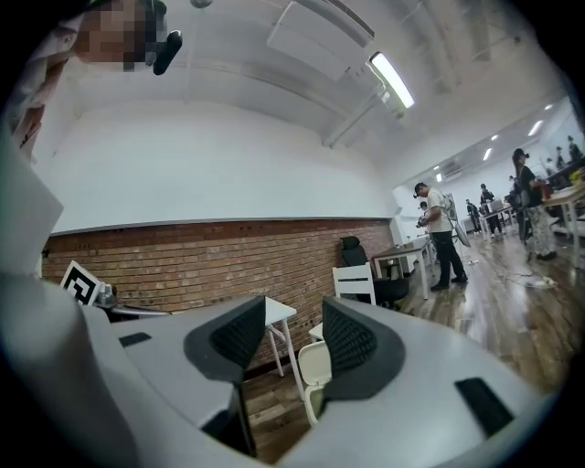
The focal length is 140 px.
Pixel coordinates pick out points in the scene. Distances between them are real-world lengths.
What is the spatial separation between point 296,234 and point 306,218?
0.213 meters

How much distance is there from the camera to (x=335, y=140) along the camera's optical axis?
203.8 cm

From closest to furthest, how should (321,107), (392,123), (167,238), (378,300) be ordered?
(167,238) → (378,300) → (321,107) → (392,123)

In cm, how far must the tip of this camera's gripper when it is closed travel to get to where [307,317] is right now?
143.8

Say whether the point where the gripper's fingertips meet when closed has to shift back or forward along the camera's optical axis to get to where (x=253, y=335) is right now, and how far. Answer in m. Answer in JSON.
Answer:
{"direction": "back", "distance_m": 0.027}

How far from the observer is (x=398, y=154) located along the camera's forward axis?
7.940 feet

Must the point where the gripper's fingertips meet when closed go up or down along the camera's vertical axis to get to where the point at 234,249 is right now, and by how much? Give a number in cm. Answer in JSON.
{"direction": "down", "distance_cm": 11.7}

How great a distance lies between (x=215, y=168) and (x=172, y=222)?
601mm

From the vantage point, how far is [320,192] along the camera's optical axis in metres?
1.683

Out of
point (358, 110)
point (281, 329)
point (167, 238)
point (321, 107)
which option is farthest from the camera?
point (321, 107)

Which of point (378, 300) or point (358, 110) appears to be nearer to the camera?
point (378, 300)

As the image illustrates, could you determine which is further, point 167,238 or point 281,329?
point 281,329

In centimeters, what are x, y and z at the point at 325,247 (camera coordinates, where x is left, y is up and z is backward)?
(-39.9, -20.6, -164.7)

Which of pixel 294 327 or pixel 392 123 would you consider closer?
pixel 294 327

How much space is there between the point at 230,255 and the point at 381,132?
354.4cm

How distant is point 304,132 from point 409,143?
7.698ft

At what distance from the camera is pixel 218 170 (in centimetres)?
111.3

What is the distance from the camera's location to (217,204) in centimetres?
103.8

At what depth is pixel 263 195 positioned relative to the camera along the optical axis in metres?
1.278

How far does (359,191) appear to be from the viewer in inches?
86.75

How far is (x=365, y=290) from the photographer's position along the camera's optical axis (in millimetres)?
950

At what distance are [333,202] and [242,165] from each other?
117.5cm

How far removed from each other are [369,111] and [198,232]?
102.79 inches

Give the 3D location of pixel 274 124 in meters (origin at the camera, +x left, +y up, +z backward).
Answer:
(0.263, 1.502, -1.666)

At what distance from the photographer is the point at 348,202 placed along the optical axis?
193.2 centimetres

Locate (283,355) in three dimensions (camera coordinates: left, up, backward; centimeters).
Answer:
(8.8, -117.1, -102.9)

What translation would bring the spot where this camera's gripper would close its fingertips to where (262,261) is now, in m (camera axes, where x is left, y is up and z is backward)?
(0.271, -0.235, -1.120)
